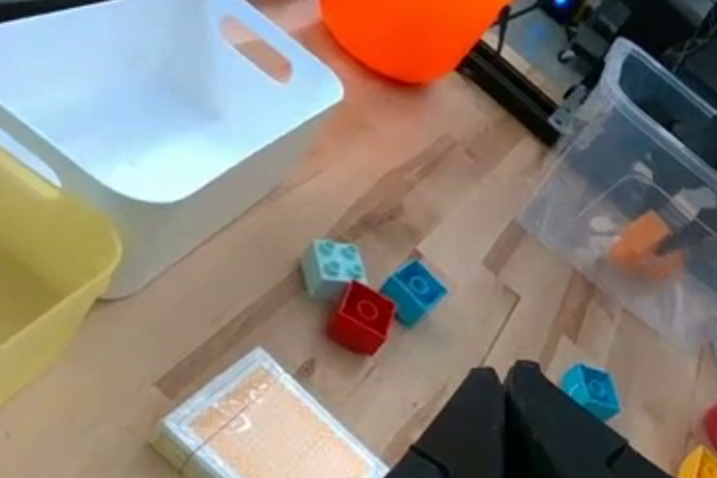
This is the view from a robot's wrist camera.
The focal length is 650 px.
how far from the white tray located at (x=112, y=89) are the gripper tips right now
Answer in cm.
38.6 centimeters
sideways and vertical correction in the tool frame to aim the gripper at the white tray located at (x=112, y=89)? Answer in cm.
21.3 centimeters left, then 3.0 centimeters up
